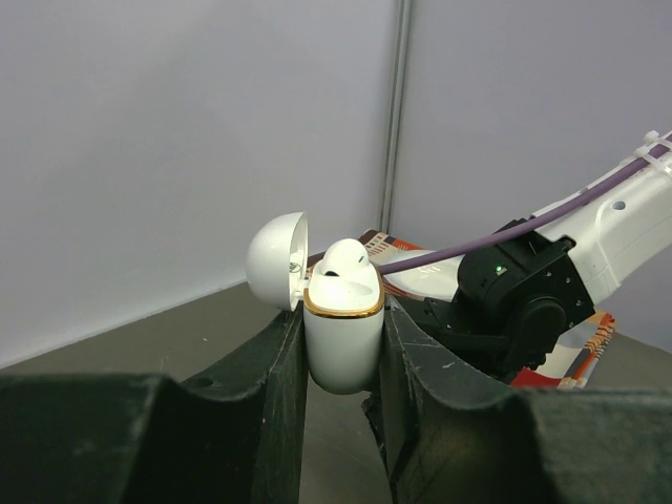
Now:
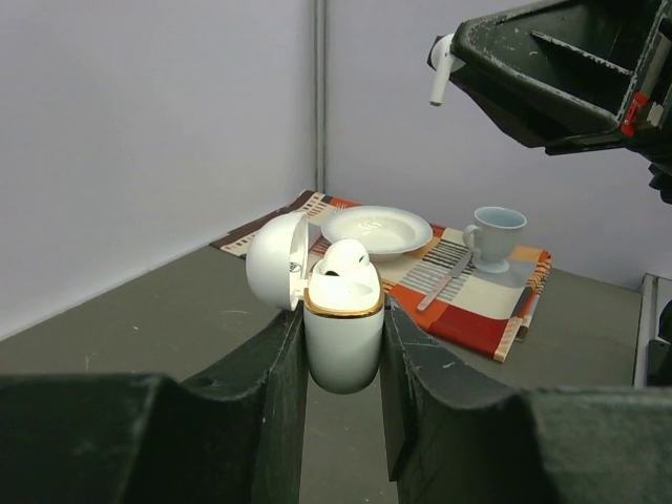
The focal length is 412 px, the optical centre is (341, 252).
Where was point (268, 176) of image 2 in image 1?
[336, 214]
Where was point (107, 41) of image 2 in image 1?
[215, 90]
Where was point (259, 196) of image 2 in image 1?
[326, 231]
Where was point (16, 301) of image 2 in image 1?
[110, 303]
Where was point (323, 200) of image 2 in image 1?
[386, 240]
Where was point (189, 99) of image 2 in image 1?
[275, 140]
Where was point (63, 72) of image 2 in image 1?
[177, 115]
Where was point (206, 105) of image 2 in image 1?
[289, 146]
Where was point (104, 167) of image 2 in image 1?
[196, 194]
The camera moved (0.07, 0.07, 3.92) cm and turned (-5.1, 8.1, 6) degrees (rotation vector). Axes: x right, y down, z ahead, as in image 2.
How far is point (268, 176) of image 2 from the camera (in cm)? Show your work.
Same point in image 1: (336, 214)
Lens distortion: small
Without the rotation = (336, 214) rotated by (5.1, -8.1, -6) degrees = (271, 180)
Disparity in y = 180 - 176 = 4 px, too small to triangulate
Depth ≈ 92.0 cm
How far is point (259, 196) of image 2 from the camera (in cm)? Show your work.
Same point in image 1: (326, 231)
Lens distortion: small
Without the rotation = (326, 231) rotated by (5.1, -8.1, -6) degrees = (263, 198)
Disparity in x = 263 - 259 = 4 px, too small to triangulate
Depth ≈ 91.6 cm
